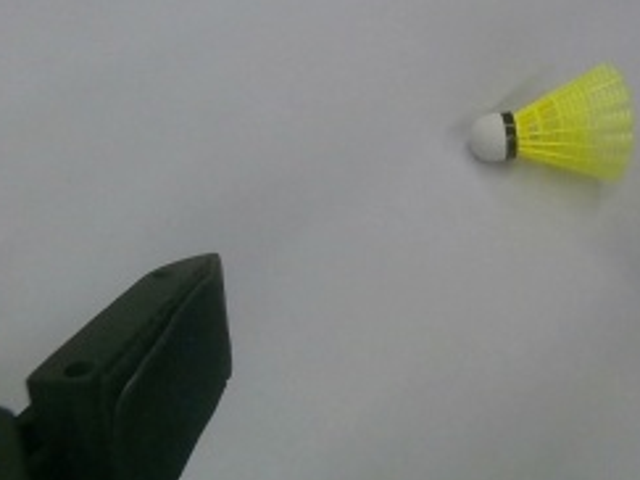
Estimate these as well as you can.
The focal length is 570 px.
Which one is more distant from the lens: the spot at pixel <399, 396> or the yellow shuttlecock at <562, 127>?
The yellow shuttlecock at <562, 127>
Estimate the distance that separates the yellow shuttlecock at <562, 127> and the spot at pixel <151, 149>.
Around 0.211 metres
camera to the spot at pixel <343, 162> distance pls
Around 0.306 metres
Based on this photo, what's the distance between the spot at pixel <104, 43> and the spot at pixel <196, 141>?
Around 0.076 metres
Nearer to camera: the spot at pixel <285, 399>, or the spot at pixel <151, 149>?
The spot at pixel <285, 399>
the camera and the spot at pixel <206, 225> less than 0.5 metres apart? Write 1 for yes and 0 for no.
1
